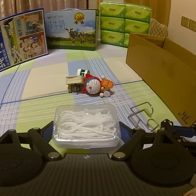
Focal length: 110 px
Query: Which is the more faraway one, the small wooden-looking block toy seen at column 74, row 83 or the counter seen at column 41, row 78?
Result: counter
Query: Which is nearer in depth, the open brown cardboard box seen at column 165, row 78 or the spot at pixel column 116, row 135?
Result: spot at pixel column 116, row 135
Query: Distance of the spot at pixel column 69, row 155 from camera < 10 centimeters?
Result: Yes.
